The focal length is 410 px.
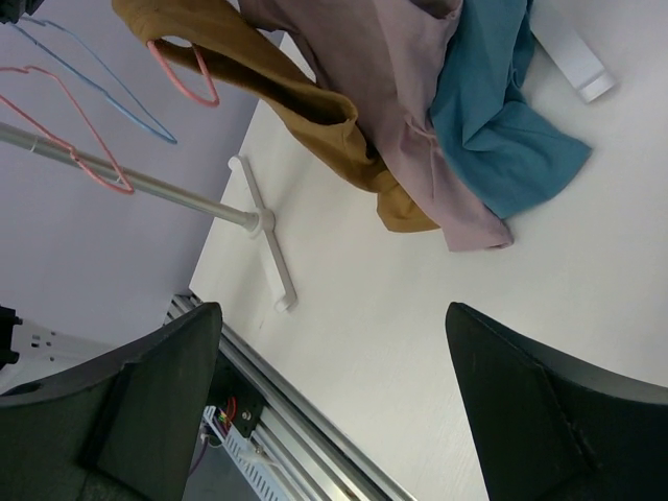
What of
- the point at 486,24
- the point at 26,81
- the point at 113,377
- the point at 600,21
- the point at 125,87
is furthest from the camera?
the point at 125,87

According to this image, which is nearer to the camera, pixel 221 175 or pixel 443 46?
pixel 443 46

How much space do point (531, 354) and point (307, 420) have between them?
528mm

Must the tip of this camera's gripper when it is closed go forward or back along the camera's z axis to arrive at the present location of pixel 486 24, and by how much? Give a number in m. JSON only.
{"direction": "forward", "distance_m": 0.180}

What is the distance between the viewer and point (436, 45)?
37.4 centimetres

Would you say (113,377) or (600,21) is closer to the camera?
(113,377)

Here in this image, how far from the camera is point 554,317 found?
38.0cm

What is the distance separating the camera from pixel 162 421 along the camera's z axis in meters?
0.097

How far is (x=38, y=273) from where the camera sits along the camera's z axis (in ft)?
2.393

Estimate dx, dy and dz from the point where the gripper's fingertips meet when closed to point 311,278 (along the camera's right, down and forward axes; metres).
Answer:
(-0.039, 0.016, 0.474)

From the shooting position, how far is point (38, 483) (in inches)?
2.40

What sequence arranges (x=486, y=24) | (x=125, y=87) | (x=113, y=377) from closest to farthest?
(x=113, y=377) < (x=486, y=24) < (x=125, y=87)

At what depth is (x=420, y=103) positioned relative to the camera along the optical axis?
43.4cm

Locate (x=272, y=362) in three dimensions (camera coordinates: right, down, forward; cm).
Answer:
(-10.2, 16.9, 64.1)

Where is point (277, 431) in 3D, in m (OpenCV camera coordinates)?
(-0.090, 0.260, 0.600)

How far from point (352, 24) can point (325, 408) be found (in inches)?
18.39

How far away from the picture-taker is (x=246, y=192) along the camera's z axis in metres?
0.771

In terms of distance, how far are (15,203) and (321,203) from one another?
1.691 ft

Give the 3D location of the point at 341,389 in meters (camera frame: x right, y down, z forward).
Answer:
(0.005, 0.176, 0.534)

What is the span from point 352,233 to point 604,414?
527mm

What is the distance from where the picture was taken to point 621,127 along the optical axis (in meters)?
0.377

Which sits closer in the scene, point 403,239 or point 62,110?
point 403,239

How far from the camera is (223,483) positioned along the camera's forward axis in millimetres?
658

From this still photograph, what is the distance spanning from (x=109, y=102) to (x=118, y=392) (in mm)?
792

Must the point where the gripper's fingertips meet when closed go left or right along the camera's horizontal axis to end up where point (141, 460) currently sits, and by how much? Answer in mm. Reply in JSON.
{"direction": "left", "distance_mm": 41}

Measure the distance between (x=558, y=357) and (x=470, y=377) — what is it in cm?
3.6

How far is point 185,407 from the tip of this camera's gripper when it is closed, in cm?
6.0
